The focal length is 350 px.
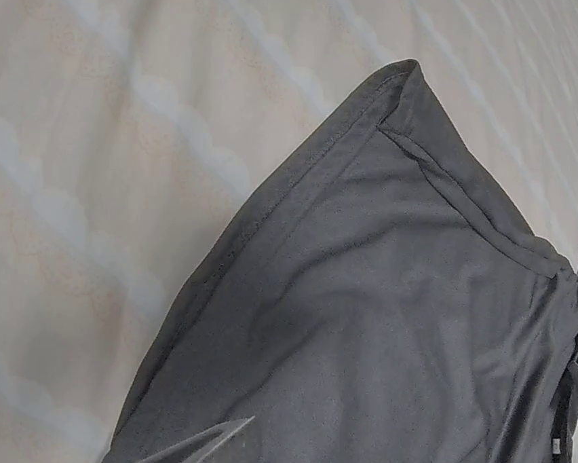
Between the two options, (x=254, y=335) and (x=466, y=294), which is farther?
(x=466, y=294)

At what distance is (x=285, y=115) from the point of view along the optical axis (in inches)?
8.46

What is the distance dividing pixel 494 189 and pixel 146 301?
0.924 feet

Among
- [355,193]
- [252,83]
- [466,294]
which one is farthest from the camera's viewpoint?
[466,294]

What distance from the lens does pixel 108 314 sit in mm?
167

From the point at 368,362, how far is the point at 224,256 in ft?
0.372

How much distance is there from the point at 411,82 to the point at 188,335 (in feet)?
0.681

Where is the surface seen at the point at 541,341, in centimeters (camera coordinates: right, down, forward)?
(26.9, 12.3, 30.5)

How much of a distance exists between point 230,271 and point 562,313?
387 mm

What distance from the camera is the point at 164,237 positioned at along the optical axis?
18.0 centimetres

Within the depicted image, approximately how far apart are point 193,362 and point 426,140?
20.8 centimetres

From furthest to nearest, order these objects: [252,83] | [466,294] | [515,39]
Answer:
[515,39] > [466,294] > [252,83]

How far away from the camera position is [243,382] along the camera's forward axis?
18.4cm

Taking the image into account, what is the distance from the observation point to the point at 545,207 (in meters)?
0.338

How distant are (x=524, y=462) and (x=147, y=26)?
19.51 inches

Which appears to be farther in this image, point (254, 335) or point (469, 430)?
point (469, 430)

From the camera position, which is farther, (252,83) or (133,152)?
(252,83)

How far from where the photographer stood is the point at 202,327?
17.8 centimetres

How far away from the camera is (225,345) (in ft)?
0.595

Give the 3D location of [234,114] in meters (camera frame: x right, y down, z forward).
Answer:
(-0.033, -0.065, 0.201)

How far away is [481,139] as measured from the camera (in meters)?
0.294

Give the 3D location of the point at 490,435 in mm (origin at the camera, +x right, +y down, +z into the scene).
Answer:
(175, 195, 260)

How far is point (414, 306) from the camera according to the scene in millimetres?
239
